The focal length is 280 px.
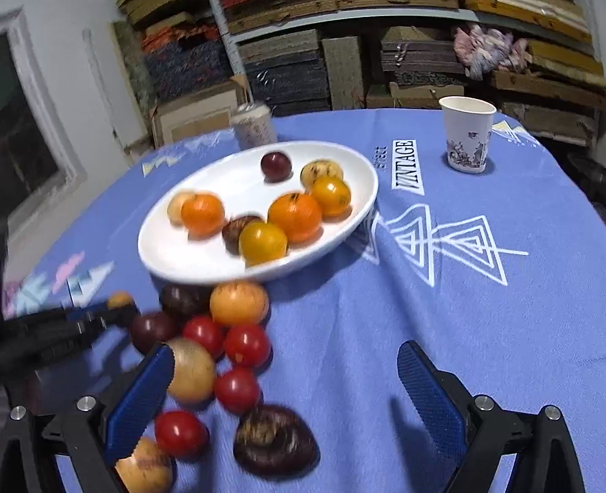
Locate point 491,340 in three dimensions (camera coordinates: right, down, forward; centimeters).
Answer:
(12.5, 5.8, 14.7)

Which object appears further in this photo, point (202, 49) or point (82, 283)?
point (202, 49)

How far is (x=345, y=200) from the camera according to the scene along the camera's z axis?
0.25 metres

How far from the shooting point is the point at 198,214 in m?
0.27

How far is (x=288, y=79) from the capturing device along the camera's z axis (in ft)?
3.99

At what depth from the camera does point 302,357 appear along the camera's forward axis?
6.77 inches

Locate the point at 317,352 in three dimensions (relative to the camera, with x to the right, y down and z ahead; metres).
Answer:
(0.010, 0.068, 0.172)

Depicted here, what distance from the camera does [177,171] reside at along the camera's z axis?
503 millimetres

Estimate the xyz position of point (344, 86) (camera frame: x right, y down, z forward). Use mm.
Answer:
(207, -770, 1194)

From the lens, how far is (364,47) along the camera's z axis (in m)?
1.09

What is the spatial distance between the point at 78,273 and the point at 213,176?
24.8 cm

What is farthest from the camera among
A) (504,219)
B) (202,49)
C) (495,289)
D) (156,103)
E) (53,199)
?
(156,103)

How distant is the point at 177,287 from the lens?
19.5 centimetres

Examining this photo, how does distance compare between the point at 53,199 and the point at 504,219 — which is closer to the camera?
the point at 504,219

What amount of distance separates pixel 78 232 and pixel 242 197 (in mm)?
369

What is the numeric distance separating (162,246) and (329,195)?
180mm

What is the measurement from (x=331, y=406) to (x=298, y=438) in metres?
0.03

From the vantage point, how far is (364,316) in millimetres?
184

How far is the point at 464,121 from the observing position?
0.858 feet

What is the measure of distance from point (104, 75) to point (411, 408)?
1.81m

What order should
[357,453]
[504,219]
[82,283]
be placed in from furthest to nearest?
[82,283], [504,219], [357,453]

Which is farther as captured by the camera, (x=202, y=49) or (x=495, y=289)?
(x=202, y=49)

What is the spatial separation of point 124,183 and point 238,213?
0.43m
